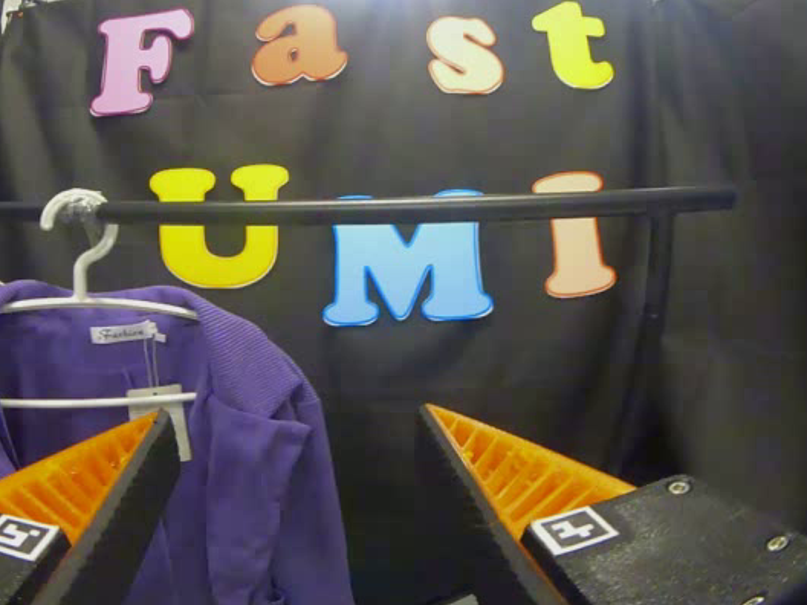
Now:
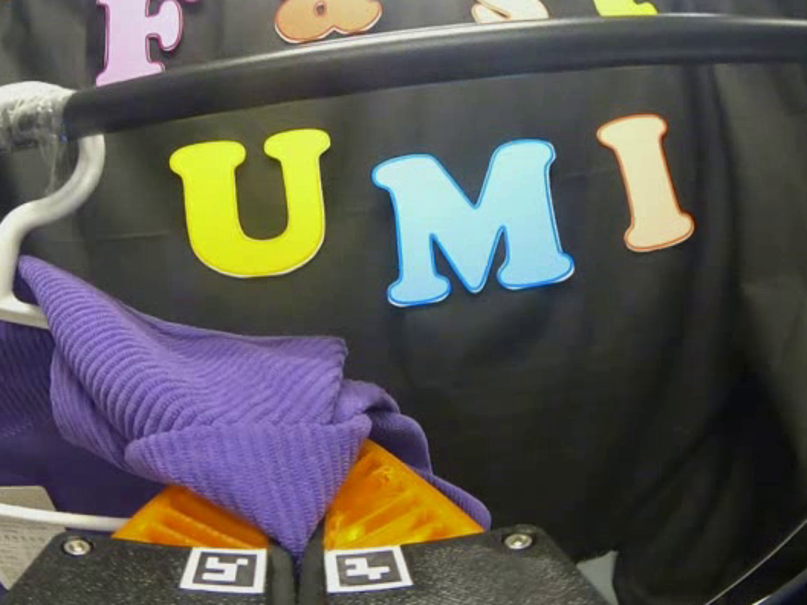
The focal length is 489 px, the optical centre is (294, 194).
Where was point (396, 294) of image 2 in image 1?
[331, 314]
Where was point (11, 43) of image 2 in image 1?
[20, 60]
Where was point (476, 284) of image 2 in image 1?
[402, 313]
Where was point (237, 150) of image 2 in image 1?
[208, 178]
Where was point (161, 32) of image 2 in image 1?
[152, 65]
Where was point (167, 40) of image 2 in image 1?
[156, 73]
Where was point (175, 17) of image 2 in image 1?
[165, 52]
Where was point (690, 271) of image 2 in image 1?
[611, 318]
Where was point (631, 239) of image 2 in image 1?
[553, 285]
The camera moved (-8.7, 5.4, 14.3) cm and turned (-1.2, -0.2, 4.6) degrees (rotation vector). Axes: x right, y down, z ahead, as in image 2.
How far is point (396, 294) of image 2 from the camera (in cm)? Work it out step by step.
Same point in image 1: (331, 314)
Lens distortion: too large to triangulate
Estimated depth ≈ 88.3 cm
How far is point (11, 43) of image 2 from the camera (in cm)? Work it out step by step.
Same point in image 1: (20, 60)
Lens distortion: too large to triangulate
Estimated depth ≈ 114.1 cm
